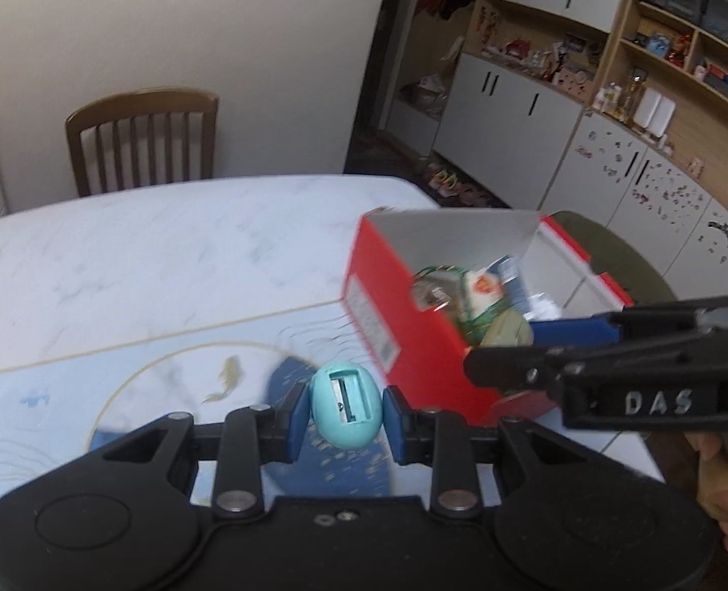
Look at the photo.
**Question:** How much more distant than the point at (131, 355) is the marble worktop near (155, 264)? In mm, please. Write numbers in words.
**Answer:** Eighty-nine millimetres.

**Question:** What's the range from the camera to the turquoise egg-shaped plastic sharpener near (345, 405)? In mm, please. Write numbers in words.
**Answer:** One hundred forty-seven millimetres.

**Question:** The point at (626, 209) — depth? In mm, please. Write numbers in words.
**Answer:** One thousand four hundred eighty-three millimetres.

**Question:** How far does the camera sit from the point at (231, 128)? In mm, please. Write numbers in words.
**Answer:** One thousand ninety-nine millimetres.

